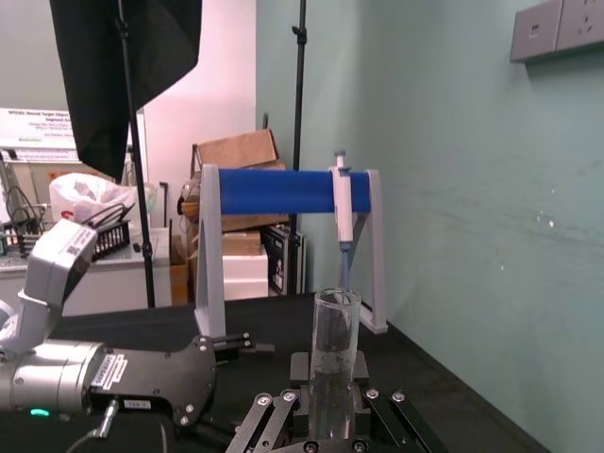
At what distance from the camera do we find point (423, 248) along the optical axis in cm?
101.1

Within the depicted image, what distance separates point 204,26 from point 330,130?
1437 mm

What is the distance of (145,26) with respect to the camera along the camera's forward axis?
3.363ft

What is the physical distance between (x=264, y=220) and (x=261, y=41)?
122.9 centimetres

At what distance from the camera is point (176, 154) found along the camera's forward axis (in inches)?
96.11

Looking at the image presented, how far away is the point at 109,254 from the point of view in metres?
1.16

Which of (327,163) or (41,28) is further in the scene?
(41,28)

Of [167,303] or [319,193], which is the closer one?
[319,193]

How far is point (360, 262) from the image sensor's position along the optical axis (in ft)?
4.22

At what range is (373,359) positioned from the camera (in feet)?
1.86

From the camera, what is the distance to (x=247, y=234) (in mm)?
1830

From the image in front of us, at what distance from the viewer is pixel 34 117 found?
2.21 m

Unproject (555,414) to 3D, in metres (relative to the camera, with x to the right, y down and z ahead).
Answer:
(0.468, 0.342, 0.691)

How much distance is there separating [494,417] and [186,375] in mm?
375

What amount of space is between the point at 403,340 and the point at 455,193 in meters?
0.43

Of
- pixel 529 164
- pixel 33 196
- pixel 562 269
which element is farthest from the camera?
pixel 33 196

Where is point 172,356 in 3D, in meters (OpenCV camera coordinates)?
(-0.118, 0.110, 0.328)

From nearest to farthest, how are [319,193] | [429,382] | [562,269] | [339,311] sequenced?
[339,311], [429,382], [319,193], [562,269]

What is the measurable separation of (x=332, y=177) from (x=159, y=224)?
84.03 inches

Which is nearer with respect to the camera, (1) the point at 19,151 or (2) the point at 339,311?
(2) the point at 339,311

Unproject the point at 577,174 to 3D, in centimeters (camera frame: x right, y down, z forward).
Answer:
(46.2, -9.9, 62.7)

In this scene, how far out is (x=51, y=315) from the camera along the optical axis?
0.25 meters

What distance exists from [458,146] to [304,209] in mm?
482
